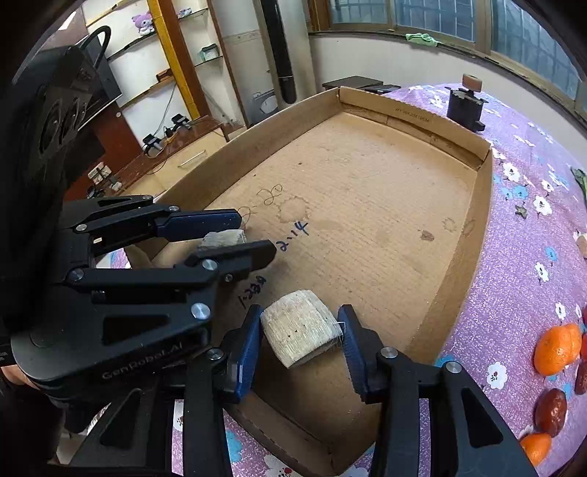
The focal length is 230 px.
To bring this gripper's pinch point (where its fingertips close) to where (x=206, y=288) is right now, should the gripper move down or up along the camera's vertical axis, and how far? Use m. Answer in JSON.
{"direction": "up", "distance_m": 0.022}

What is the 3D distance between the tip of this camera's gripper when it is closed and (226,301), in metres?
0.050

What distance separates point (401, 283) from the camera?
5.23 inches

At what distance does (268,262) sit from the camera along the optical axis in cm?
13.5

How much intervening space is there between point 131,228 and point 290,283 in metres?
0.104

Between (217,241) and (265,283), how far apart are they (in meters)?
0.040

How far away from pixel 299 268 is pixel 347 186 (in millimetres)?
83

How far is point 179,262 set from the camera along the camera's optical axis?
161 millimetres

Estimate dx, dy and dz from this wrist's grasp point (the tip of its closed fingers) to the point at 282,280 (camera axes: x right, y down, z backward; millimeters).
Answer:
(-12, -19, -14)

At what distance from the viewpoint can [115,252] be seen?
0.193m

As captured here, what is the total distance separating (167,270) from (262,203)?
113 mm

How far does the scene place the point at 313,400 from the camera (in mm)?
105

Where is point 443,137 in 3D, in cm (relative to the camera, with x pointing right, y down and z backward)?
(16.1, -12.9, -19.0)

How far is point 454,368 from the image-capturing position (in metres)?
0.061

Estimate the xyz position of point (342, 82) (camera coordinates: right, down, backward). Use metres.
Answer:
(0.286, -1.135, -1.171)

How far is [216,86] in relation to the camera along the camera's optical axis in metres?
1.422

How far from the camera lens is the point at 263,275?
0.480ft

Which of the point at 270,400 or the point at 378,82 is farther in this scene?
the point at 378,82

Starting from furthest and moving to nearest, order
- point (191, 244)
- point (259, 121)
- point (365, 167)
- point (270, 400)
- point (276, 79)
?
1. point (259, 121)
2. point (276, 79)
3. point (365, 167)
4. point (191, 244)
5. point (270, 400)

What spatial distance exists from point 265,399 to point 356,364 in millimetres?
62

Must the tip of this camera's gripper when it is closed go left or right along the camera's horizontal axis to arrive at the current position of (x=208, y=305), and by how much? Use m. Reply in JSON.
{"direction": "left", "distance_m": 0.036}

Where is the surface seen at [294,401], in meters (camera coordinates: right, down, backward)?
(-0.003, 0.082, -0.105)

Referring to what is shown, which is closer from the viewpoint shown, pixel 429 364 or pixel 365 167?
pixel 429 364

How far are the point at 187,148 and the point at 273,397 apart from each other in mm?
1662

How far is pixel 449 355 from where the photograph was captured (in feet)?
0.345

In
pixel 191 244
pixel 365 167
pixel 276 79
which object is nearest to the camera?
pixel 191 244
